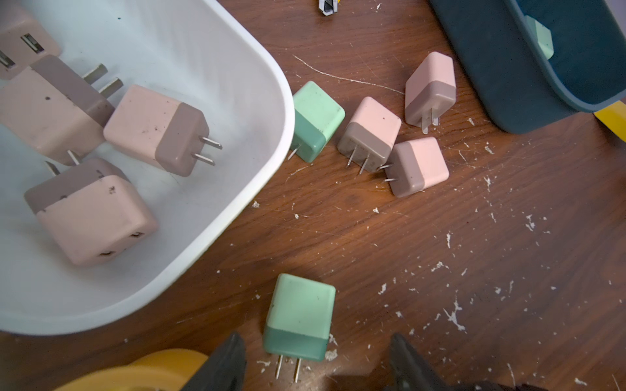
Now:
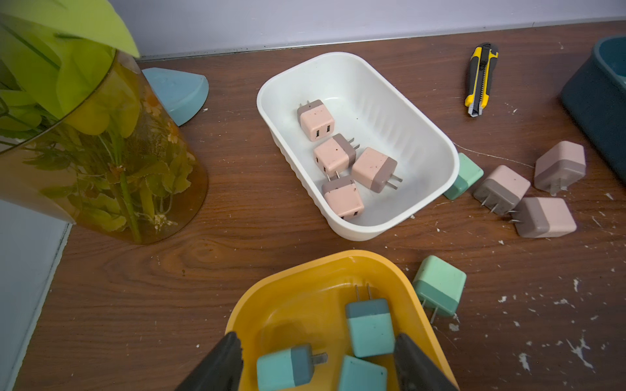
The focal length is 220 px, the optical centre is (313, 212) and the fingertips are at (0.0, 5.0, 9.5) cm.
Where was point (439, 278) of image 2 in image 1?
[296, 313]
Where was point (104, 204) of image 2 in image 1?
out of view
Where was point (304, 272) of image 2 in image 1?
out of view
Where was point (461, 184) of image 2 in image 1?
[315, 139]
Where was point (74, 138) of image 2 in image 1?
out of view
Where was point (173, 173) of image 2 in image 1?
out of view
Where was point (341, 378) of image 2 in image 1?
out of view
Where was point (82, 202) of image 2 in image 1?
out of view
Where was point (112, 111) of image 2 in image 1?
out of view
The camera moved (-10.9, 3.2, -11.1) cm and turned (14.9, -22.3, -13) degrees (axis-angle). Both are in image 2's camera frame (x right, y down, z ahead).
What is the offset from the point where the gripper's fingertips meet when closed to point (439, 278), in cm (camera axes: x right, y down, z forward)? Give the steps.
In image 1: (296, 313)
Lens distortion: small
Without the rotation = (296, 313) rotated by (-14.9, 22.3, 13) degrees = (353, 401)
Disparity in y = 401 - 278 = 123 px
Pixels from centre = 401 - 212 = 189 px
Depth = (focal length × move down - pixels from centre × move ahead) / disparity = (220 × 3.2 - 189 × (-11.1)) / 123 = (704 - (-2097.9)) / 123 = 2801.9 / 123 = 22.8 cm
Right of the camera ≈ 13.1 cm
Down from the camera ≈ 6.4 cm
From the fingertips = (right, down, depth) - fingertips = (13.1, 6.4, 22.8) - (0.0, 5.0, 9.5) = (13.1, 1.4, 13.3) cm
Between the fingers? no
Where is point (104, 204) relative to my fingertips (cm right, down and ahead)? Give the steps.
In image 1: out of view, so can't triangulate
Depth by eye ≈ 20.6 cm
Right of the camera = (x - centre x) × depth / focal length = (104 - 313) × 20.6 / 220 = -19.6 cm
Down from the camera = (y - centre y) × depth / focal length = (204 - 212) × 20.6 / 220 = -0.7 cm
From the fingertips = (right, down, depth) - fingertips = (-19.6, -0.7, 20.6) - (0.0, 5.0, 9.5) = (-19.6, -5.7, 11.1) cm
Between the fingers? no
